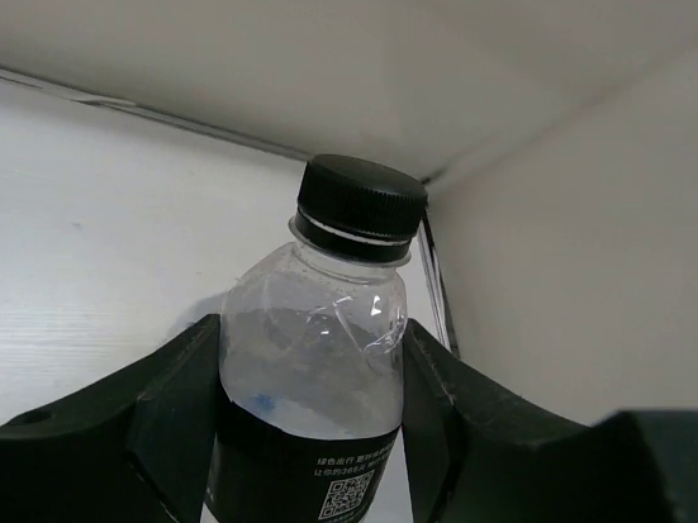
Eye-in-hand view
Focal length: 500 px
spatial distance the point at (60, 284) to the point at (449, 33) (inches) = 21.4
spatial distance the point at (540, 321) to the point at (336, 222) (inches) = 32.8
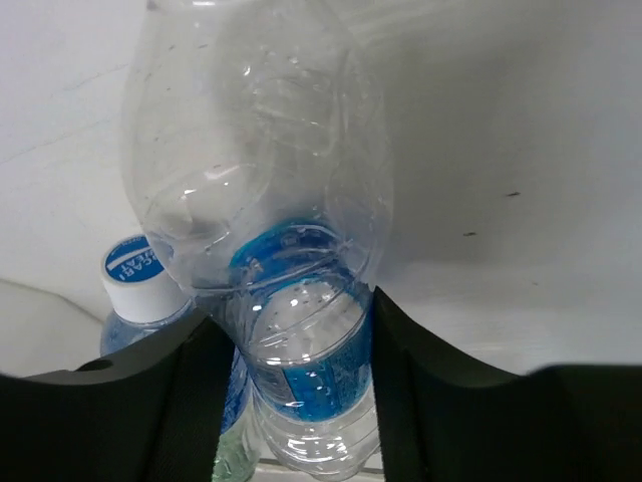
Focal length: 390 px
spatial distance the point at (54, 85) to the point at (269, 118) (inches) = 2.9
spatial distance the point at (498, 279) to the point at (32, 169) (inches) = 7.7
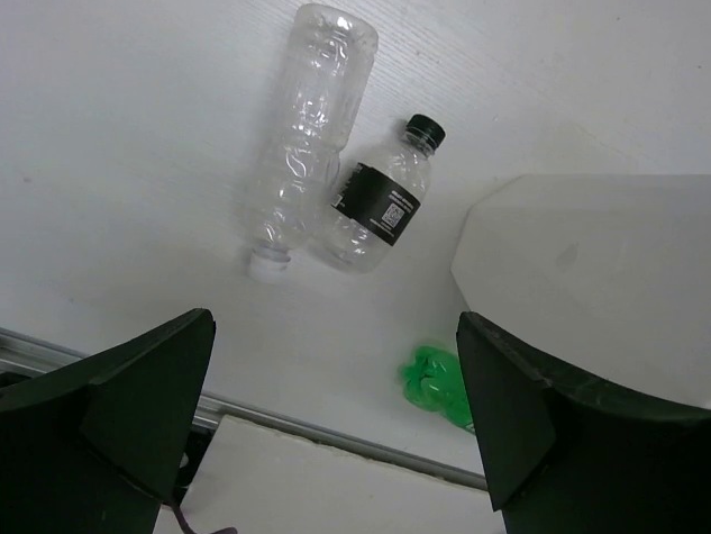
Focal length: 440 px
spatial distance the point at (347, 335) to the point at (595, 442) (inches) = 14.9
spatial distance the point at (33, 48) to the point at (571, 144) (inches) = 17.9
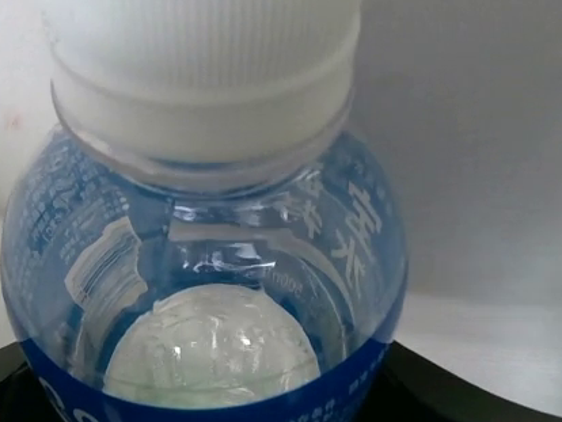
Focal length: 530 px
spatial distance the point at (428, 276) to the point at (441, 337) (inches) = 1.3
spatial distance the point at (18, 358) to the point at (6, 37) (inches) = 2.7
